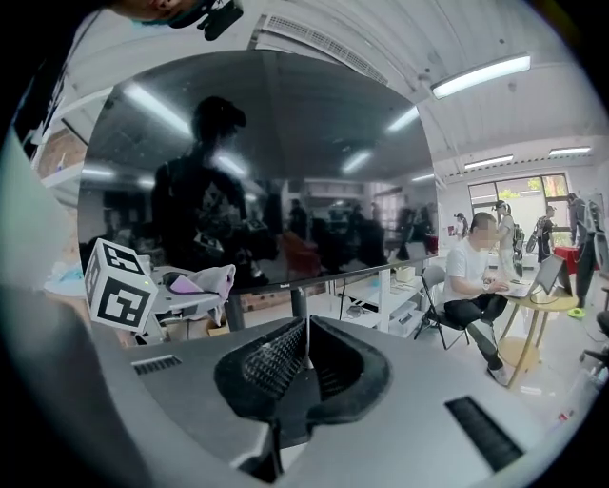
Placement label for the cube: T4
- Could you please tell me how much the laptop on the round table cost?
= Sorry, the photo can't show that.
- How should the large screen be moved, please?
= Please hold it by its frame or stand with both hands, and avoid pressing on the panel.
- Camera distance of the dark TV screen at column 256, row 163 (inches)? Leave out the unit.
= 10.7
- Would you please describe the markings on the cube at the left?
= Black-and-white square marker patterns.
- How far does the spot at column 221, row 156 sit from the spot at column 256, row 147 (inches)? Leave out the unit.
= 3.1
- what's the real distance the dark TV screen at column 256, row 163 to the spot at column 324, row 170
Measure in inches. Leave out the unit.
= 6.0
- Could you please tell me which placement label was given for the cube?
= The placement label given for the cube is T4.
